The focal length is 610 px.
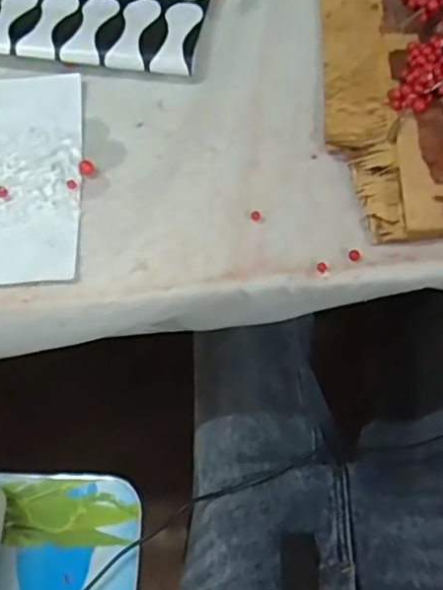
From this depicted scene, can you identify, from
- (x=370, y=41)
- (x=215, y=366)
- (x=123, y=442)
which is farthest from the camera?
(x=123, y=442)

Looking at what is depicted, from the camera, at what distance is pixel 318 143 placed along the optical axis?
15.45 inches

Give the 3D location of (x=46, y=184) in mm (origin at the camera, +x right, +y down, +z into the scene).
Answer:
(-108, -69, 396)

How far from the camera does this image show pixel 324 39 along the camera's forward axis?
420 millimetres

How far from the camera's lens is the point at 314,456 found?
0.538m

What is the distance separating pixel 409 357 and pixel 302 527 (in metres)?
0.271

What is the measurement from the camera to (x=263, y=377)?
0.580 m

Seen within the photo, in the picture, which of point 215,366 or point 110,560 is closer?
point 110,560

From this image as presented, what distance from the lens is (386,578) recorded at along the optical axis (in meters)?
0.425

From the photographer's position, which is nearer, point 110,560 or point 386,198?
point 386,198

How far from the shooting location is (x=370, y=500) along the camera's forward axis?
48.5cm

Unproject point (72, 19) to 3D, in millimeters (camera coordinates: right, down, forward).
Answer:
(-98, -184, 425)

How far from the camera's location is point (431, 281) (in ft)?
1.202

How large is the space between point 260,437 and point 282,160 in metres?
0.254

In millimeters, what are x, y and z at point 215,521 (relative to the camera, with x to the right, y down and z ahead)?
(-5, 193, 508)

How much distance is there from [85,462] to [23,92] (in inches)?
30.60

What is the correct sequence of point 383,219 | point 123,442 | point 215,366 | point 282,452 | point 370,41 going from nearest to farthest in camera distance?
point 383,219
point 370,41
point 282,452
point 215,366
point 123,442

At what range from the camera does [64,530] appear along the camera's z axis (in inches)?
21.01

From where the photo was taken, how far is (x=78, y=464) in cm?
106.5

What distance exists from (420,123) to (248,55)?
0.125 m

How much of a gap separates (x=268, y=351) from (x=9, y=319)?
0.951ft

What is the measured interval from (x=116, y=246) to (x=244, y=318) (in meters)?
0.120

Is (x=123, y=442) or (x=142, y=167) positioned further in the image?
(x=123, y=442)
